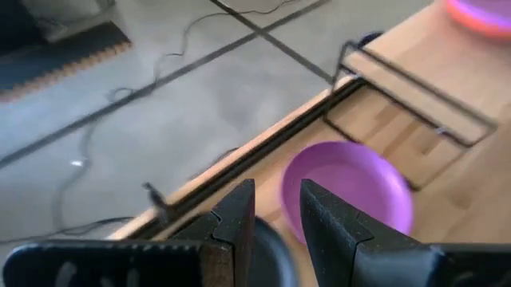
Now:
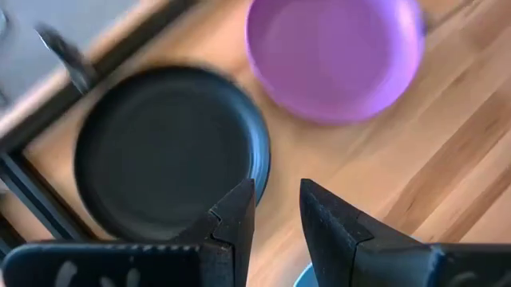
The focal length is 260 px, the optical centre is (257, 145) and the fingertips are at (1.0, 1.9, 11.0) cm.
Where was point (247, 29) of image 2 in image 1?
[282, 186]
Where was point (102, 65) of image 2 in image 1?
[179, 208]
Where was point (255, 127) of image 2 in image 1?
[285, 263]
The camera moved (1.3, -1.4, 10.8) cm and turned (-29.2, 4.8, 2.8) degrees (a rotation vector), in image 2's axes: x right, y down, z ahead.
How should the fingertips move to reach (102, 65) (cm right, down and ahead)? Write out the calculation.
Match in image 1: (179, 208)
Lens distortion: small
Without the rotation = (179, 208) rotated by (29.2, -4.8, -2.8) degrees = (154, 77)
Parallax in x = 154 - 102 = 52 px
Pixels from centre = 154 - 257 = -103 px
Depth = (focal length * move right - pixels from centre * move ahead) / parallax = (260 * 1.3 - (-103) * 10.8) / 52 = (338 - (-1112.4)) / 52 = 1450.4 / 52 = 27.9 cm
Right of the camera ~ -16.8 cm
Down from the camera ~ -8.7 cm
Offset = (right, down, depth) - fingertips = (-16.8, -8.7, 27.9) - (1.0, 1.9, 11.0) = (-17.8, -10.6, 16.9) cm
Between the fingers? no
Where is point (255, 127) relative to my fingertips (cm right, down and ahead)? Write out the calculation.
Match in image 1: (285, 263)
Lens distortion: small
Without the rotation = (285, 263) rotated by (29.2, -4.8, -2.8) degrees = (263, 122)
Parallax in x = 263 - 255 = 8 px, too small to triangulate
Depth by eye ~ 27.9 cm
Right of the camera = (x - centre x) * depth / focal length = (255 - 257) * 27.9 / 260 = -0.2 cm
Down from the camera = (y - centre y) * depth / focal length = (127 - 145) * 27.9 / 260 = -1.9 cm
Offset = (right, down, depth) - fingertips = (-0.2, -1.9, 27.9) - (1.0, 1.9, 11.0) = (-1.2, -3.8, 16.9) cm
Between the fingers? no
